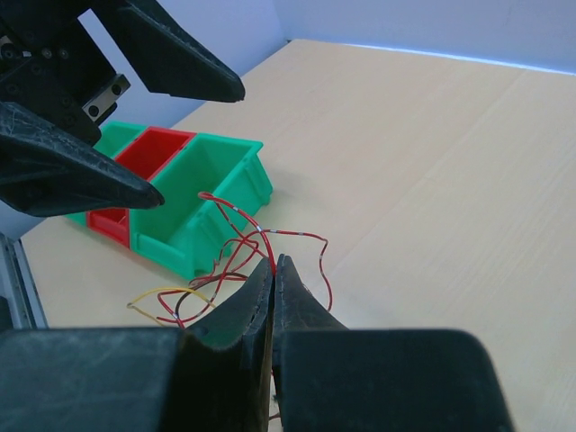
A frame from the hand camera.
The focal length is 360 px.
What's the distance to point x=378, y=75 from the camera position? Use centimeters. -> 60.8cm
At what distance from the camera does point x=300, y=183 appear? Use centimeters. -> 48.6cm
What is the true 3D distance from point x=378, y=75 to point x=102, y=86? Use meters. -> 0.507m
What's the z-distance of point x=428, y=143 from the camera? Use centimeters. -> 46.1cm
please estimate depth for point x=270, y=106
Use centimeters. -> 65.2cm
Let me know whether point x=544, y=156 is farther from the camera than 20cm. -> yes
